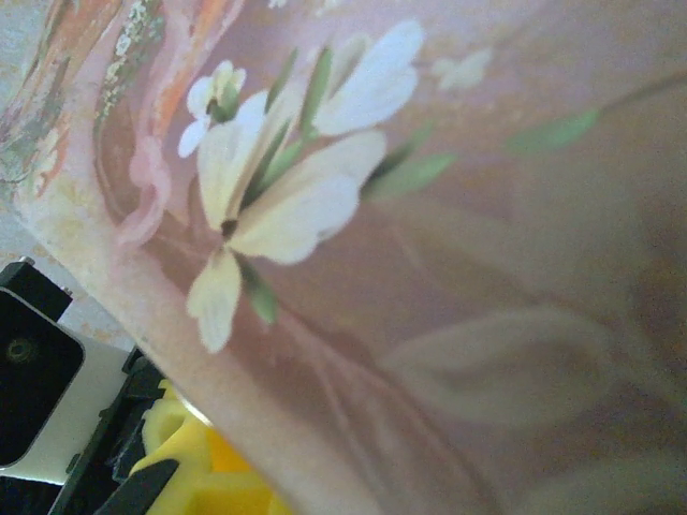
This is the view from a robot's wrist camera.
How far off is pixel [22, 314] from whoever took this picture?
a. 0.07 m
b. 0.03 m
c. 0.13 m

c

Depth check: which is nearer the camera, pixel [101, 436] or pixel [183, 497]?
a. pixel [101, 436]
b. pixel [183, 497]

b

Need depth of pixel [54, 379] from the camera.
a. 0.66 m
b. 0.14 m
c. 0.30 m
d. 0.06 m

b

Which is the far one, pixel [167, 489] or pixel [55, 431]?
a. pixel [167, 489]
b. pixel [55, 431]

b

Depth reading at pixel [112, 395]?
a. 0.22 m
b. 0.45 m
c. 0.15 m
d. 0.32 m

c

